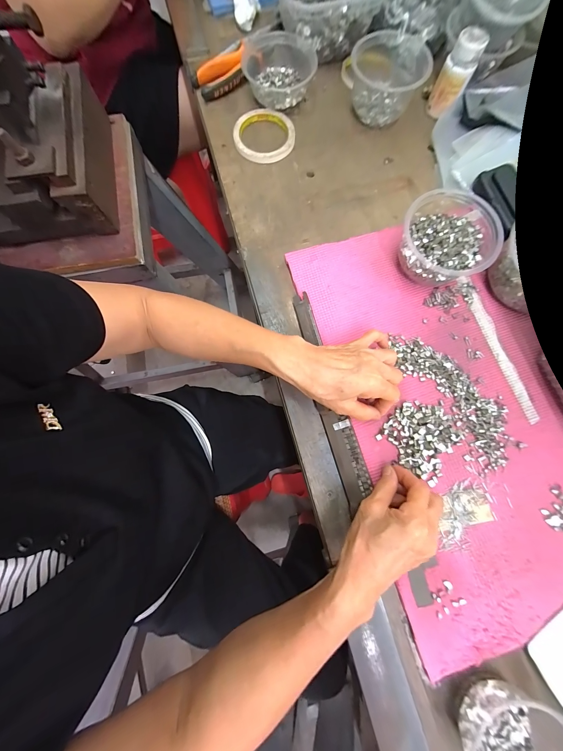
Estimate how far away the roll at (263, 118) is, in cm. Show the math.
Opposite edges: (233, 136), (295, 136)
Actual size ≈ 10.2 cm
Size in pixels = 295 - 233 = 62 px
Focal length ≈ 260 px
Depth = focal length * actual size / size in pixels = 260 * 10.2 / 62 = 42.8 cm
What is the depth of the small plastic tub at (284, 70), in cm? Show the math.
Opposite edges: (279, 31), (279, 111)
Actual size ≈ 13.1 cm
Size in pixels = 111 - 31 = 80 px
Depth = focal length * actual size / size in pixels = 260 * 13.1 / 80 = 42.6 cm
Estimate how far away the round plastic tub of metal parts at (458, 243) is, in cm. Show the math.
Opposite edges: (401, 238), (504, 238)
Actual size ≈ 13.6 cm
Size in pixels = 504 - 401 = 103 px
Depth = focal length * actual size / size in pixels = 260 * 13.6 / 103 = 34.3 cm
